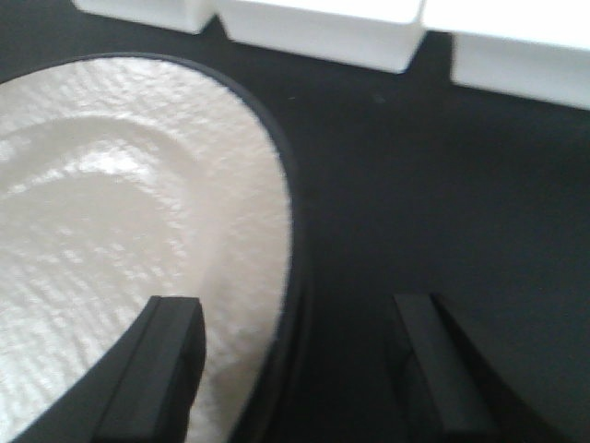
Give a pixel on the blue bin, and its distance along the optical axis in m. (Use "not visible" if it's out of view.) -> not visible
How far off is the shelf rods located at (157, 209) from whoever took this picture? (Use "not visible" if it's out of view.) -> not visible
Let me know the depth of the spot at pixel (483, 64). -> ~0.228 m
Where in the image can you see the top plate? (Use "not visible" if it's out of view.) -> (121, 212)
